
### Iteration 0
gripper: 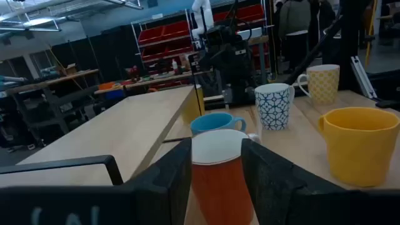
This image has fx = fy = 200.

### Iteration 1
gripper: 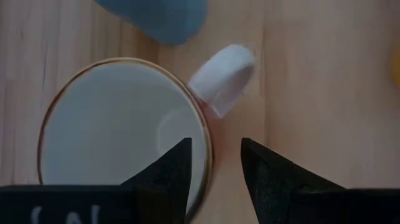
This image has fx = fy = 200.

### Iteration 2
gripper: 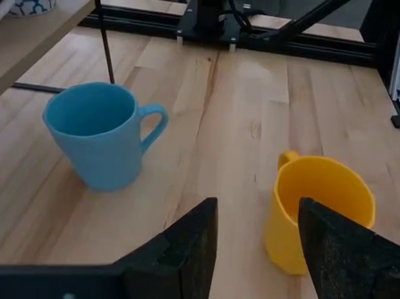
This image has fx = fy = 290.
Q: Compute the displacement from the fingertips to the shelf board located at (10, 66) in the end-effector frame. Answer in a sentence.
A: The three-part move needed to put the fingertips on the shelf board located at (10, 66) is 19.8 cm left, 5.0 cm up and 15.5 cm forward.
